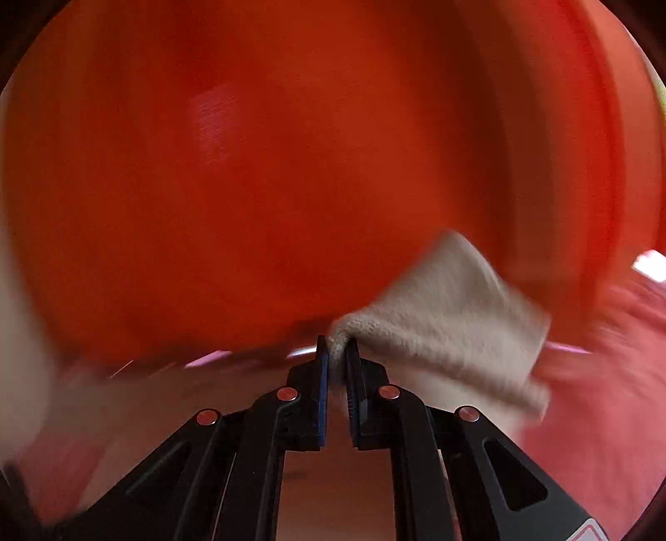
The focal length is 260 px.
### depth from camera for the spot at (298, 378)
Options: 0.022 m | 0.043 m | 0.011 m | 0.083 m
0.083 m

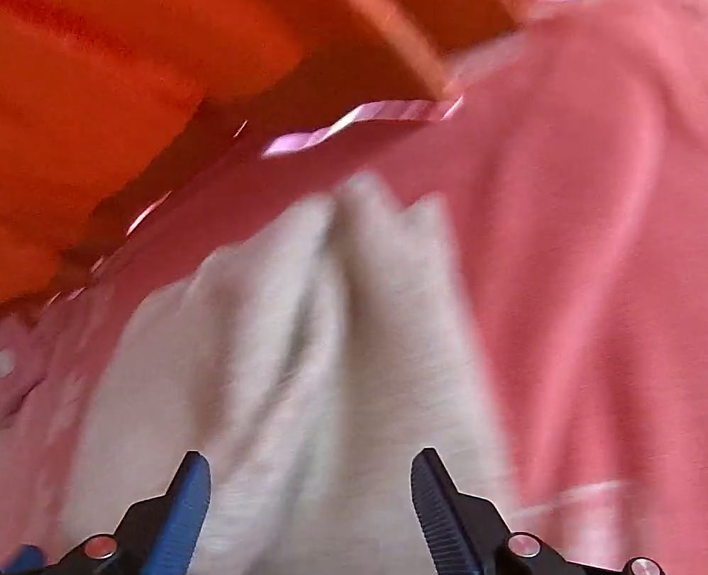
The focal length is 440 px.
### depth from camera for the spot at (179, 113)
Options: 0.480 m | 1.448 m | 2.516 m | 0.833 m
0.480 m

